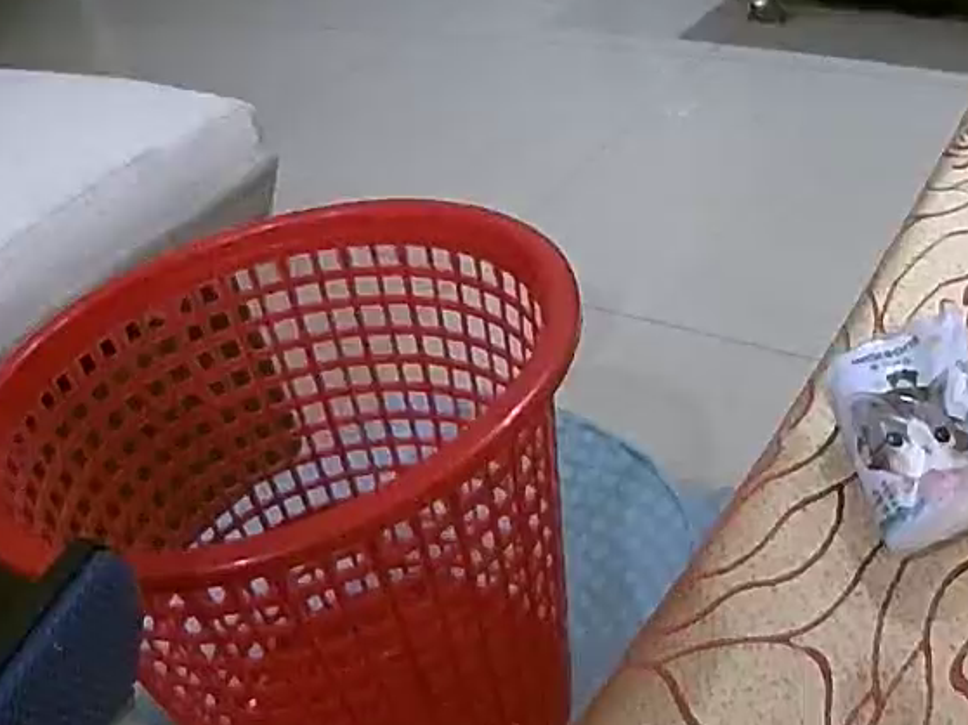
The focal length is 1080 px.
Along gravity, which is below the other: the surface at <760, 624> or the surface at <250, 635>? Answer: The surface at <760, 624>.
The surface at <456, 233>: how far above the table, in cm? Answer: 5 centimetres.
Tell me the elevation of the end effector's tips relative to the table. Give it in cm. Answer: 15 centimetres.
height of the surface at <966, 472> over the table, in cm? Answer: 2 centimetres.
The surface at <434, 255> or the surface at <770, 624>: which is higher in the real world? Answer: The surface at <434, 255>.
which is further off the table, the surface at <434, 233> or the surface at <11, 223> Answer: The surface at <434, 233>.
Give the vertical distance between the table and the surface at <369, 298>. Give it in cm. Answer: 2 centimetres.
